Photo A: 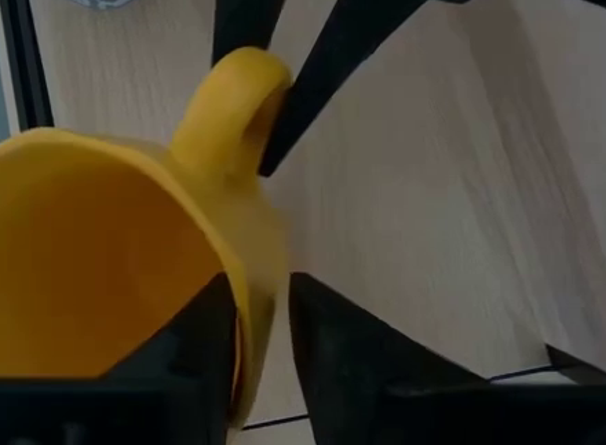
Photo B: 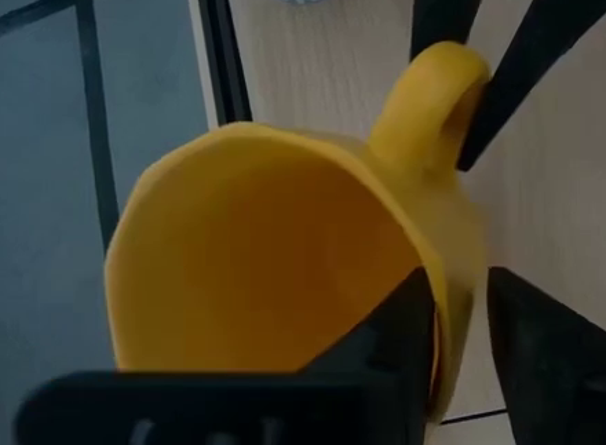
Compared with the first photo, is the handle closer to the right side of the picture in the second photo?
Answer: yes
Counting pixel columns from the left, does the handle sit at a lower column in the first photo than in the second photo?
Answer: yes
